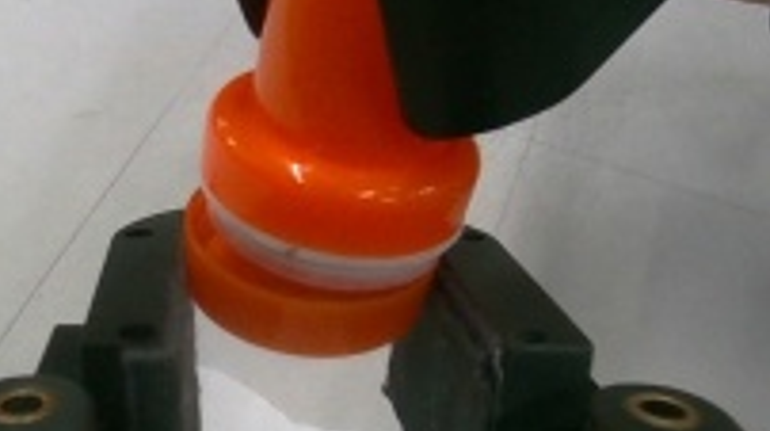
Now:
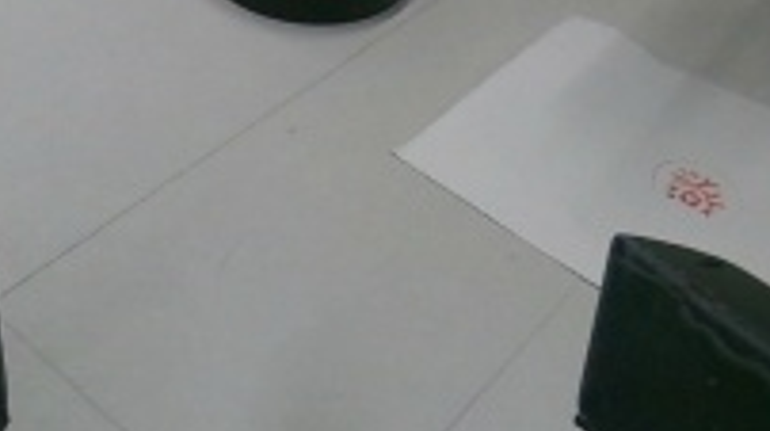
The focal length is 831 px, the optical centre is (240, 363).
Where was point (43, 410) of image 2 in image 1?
out of view
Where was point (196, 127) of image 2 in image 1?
out of view
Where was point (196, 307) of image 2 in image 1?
out of view
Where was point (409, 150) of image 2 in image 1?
out of view
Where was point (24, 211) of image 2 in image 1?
out of view
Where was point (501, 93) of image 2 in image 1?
out of view
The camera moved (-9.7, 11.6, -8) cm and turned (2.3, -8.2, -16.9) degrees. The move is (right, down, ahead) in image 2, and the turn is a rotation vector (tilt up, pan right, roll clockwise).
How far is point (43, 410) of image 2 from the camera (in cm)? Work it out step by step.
Same point in image 1: out of view, so can't triangulate
Depth by eye ≈ 16.9 cm
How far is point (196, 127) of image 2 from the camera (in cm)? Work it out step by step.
Same point in image 1: out of view, so can't triangulate
Depth by eye ≈ 22.1 cm
